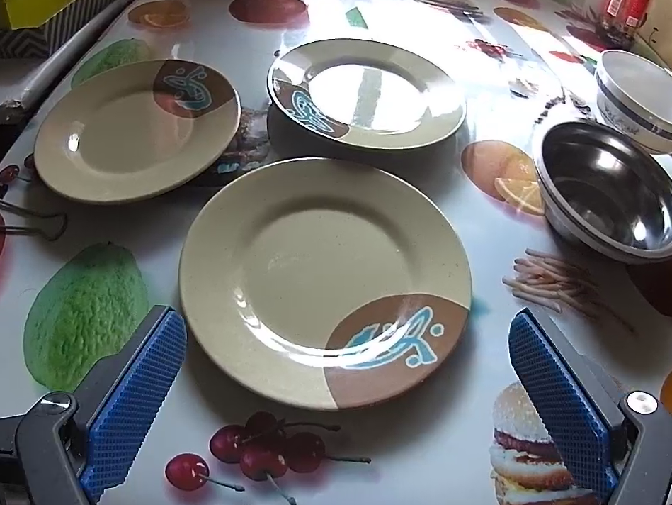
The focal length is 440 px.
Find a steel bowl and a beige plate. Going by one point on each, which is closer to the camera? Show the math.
Steel bowl: pixel (607, 198), depth ≈ 28.4 cm
Beige plate: pixel (324, 281), depth ≈ 22.2 cm
Comparison: 22.2 < 28.4
Closer to the camera: beige plate
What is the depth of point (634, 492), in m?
0.045
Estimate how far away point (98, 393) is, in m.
0.073
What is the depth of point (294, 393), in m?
0.171
